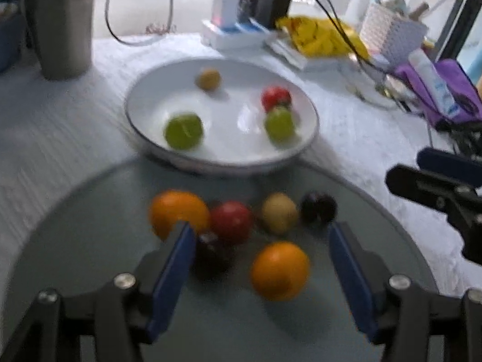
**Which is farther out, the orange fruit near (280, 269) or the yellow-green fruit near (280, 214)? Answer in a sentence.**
Depth comparison of the orange fruit near (280, 269) and the yellow-green fruit near (280, 214): the farther is the yellow-green fruit.

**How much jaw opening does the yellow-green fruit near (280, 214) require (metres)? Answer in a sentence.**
The span of the yellow-green fruit near (280, 214) from edge to edge is 0.025 metres.

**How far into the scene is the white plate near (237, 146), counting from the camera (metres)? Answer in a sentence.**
From where the picture was taken, the white plate near (237, 146) is about 0.242 metres away.

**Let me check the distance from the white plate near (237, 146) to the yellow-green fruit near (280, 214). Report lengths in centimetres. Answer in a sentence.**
The yellow-green fruit near (280, 214) lies at a distance from the white plate near (237, 146) of about 8.4 centimetres.

